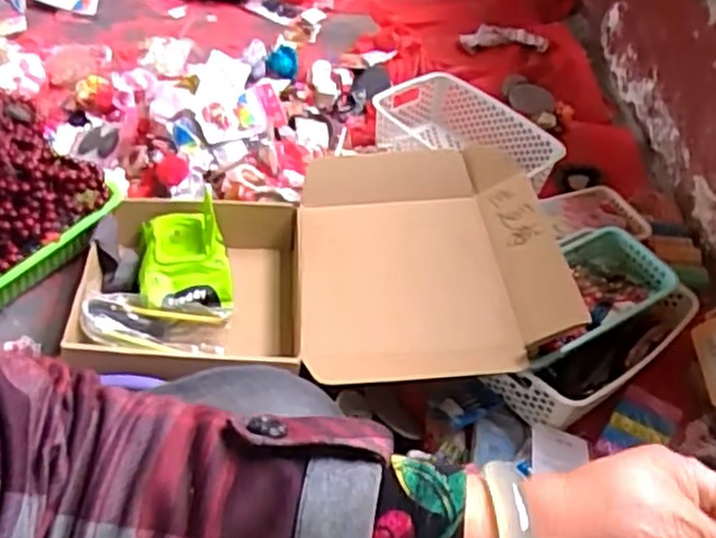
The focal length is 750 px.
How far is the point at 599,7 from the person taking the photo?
5.340 ft

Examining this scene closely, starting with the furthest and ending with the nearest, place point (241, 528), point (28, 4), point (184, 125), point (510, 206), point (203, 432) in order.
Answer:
point (28, 4) > point (184, 125) > point (510, 206) > point (203, 432) > point (241, 528)

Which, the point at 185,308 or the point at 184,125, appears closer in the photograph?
the point at 185,308

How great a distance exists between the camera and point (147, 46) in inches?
61.67

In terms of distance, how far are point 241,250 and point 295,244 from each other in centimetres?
9.5

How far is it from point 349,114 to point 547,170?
395 millimetres

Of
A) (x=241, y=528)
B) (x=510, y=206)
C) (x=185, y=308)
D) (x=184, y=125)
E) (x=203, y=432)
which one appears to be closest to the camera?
(x=241, y=528)

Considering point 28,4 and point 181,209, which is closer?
point 181,209

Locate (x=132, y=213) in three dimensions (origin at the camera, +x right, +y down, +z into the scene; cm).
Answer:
(-32.5, -8.0, 108.3)

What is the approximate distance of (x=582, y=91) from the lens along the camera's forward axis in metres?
1.435

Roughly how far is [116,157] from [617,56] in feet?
3.204

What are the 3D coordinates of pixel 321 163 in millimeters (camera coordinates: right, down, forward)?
(-55, -160, 1141)

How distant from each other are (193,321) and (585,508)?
0.717 meters

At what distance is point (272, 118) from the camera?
1.266 meters

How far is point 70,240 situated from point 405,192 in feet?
1.577

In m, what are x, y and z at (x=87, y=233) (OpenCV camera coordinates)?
(-0.375, -0.049, 1.044)

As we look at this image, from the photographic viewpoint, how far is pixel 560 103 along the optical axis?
4.644ft

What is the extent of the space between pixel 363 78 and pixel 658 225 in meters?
0.595

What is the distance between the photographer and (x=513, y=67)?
1.551 meters

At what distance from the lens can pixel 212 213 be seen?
3.564 ft

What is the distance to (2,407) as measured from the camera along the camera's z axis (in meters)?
0.280

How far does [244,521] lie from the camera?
29.5 cm

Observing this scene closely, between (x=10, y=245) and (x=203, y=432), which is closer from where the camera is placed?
(x=203, y=432)
